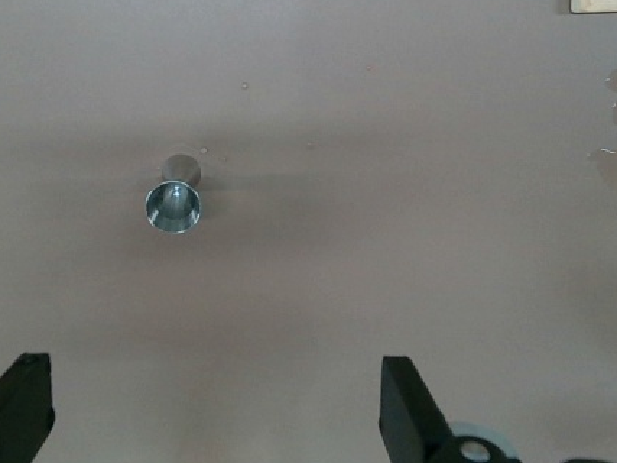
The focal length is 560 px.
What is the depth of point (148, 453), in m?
0.67
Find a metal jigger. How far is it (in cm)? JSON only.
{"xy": [174, 204], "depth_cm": 50.8}
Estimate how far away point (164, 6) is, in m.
0.55
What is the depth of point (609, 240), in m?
0.64
